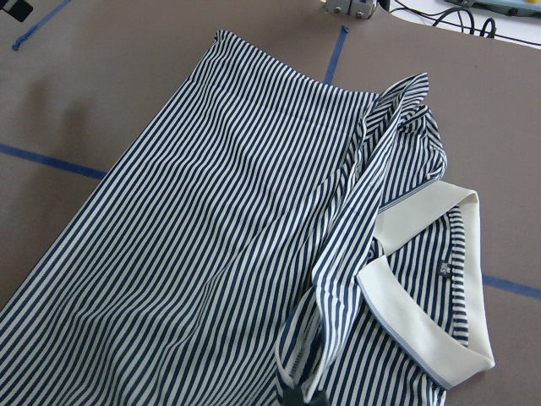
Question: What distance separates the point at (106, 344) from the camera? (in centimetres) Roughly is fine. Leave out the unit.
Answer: 29

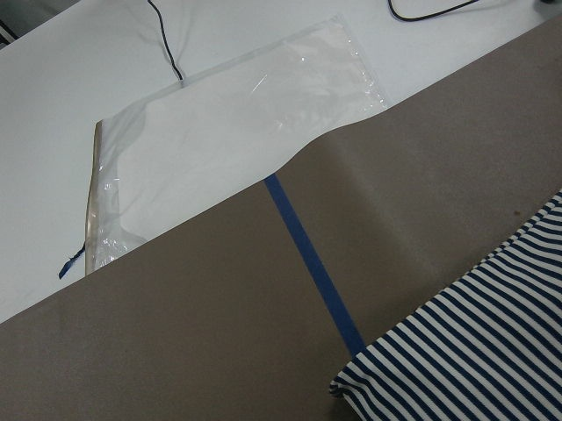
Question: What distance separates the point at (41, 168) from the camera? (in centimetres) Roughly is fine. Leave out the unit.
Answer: 58

